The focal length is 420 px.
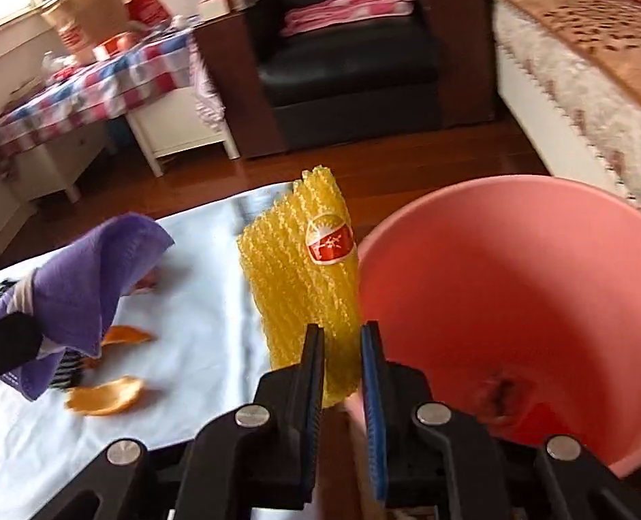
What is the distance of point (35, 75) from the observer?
1.76m

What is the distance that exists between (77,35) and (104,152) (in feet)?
2.38

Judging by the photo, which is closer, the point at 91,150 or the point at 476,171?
the point at 476,171

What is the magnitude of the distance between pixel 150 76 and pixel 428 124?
0.99 meters

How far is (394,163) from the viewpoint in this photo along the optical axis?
1.26m

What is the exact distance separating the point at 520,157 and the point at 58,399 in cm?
123.5

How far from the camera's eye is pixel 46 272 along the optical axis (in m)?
0.13

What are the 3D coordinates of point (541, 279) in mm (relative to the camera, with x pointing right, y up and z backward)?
(184, -19, -316)

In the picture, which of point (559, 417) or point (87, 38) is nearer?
point (559, 417)

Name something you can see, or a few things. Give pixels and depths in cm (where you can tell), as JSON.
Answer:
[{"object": "yellow foam net", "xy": [302, 266]}, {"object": "pink bin", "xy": [537, 286], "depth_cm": 32.3}]

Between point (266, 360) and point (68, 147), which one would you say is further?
point (68, 147)

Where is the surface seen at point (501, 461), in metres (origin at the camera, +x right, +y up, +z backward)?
(0.032, -0.038, -0.066)

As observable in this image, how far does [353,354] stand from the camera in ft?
0.41

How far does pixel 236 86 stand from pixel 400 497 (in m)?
1.37

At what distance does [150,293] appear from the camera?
1.167 ft

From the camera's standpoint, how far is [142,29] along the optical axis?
161.1 centimetres

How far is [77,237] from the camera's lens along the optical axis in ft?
4.98

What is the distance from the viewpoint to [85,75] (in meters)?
1.32
